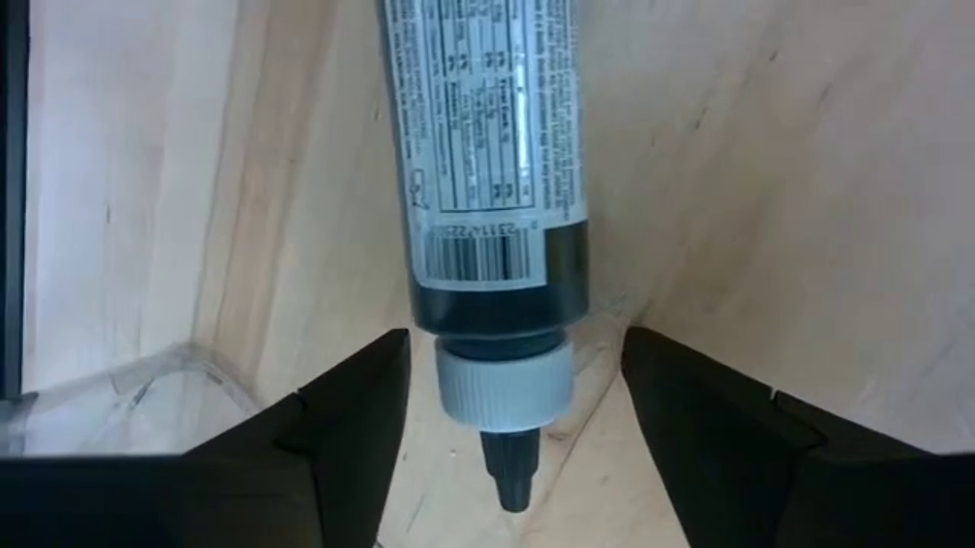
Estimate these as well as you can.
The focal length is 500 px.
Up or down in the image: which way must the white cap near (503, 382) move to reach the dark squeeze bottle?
up
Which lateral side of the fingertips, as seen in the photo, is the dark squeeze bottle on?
left
